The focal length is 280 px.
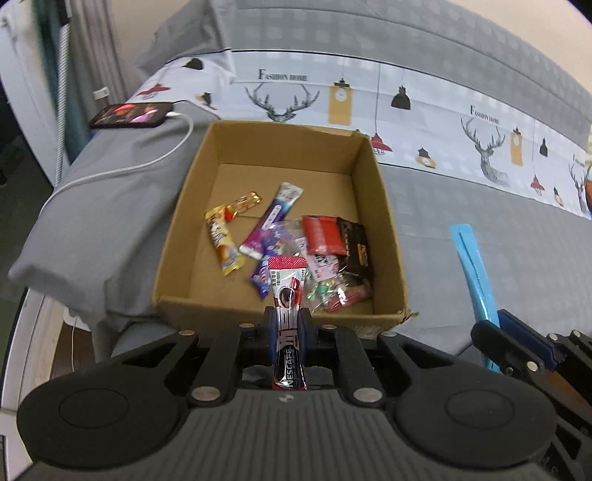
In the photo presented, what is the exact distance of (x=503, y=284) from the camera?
43.8 cm

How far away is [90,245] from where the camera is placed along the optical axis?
0.264 metres

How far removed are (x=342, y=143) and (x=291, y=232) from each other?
0.643 ft

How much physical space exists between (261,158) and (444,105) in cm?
54.0

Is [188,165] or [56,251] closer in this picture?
[56,251]

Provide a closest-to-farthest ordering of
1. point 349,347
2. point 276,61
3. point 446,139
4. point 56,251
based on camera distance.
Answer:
point 349,347 < point 56,251 < point 276,61 < point 446,139

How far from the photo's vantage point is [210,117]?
448 millimetres

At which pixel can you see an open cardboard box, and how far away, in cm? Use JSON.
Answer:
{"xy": [384, 207], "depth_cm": 36.5}

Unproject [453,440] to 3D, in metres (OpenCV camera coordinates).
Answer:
(0.034, 0.040, 0.039)

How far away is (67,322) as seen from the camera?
734mm

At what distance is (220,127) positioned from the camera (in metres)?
0.445

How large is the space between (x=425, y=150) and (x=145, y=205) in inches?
26.15

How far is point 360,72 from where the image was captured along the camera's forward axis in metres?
0.585

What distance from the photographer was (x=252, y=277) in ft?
1.255

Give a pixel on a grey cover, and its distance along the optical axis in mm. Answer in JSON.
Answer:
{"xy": [463, 193], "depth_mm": 571}

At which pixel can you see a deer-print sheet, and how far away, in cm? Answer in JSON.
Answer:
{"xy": [426, 121], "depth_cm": 62.6}

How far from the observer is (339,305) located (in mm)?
365

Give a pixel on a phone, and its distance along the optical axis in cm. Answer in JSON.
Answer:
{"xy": [130, 114], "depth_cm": 38.3}

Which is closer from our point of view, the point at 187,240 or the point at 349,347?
the point at 349,347

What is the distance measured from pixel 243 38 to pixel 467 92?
630 millimetres

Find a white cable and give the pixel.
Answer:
(160, 158)

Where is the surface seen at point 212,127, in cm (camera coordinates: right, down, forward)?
(-13.4, -20.8, 43.2)
